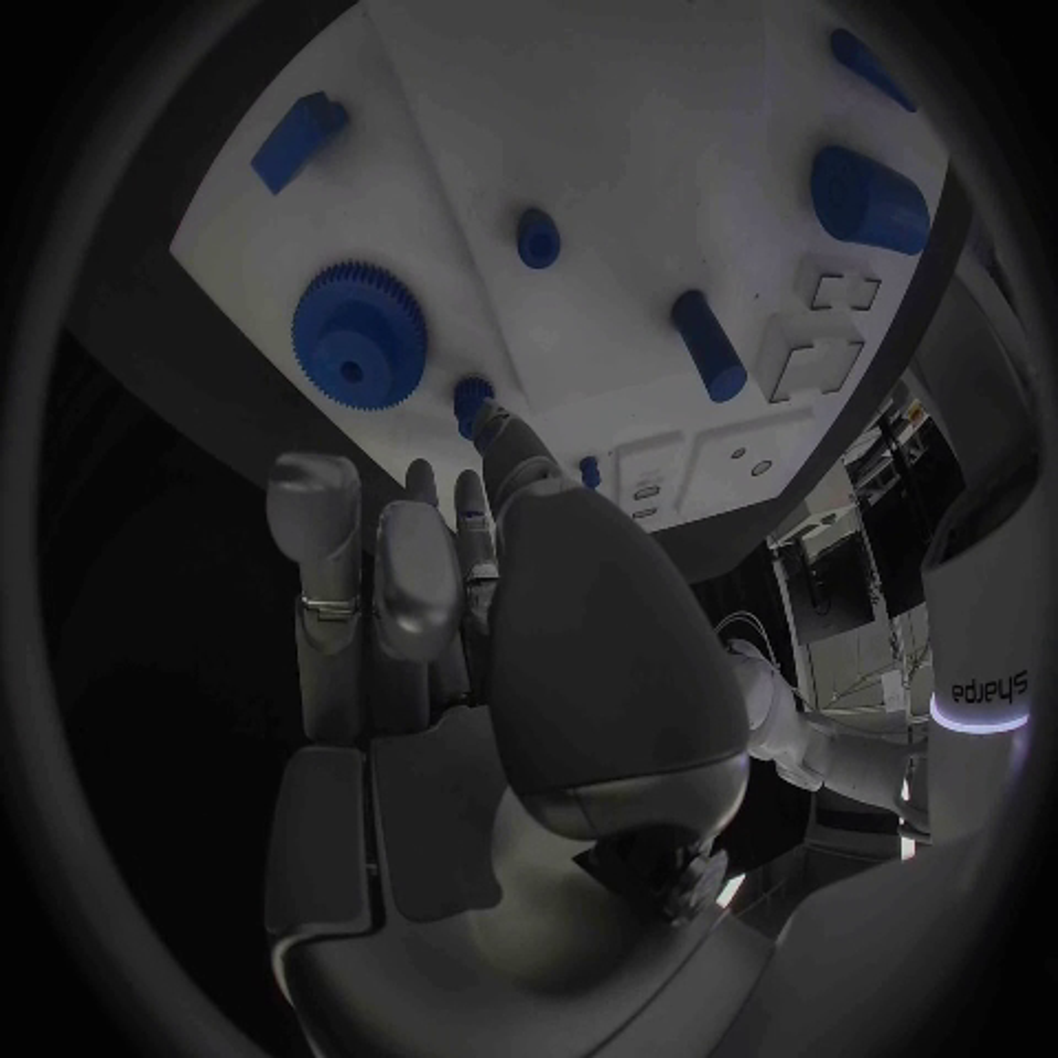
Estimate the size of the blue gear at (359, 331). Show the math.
Physical size ~ 5.3 cm
Edges: (359, 263), (359, 408)
Apparent size = 408 - 263 = 145 px
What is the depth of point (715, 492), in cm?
26.2
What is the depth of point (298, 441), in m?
0.164
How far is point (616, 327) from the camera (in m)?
0.113
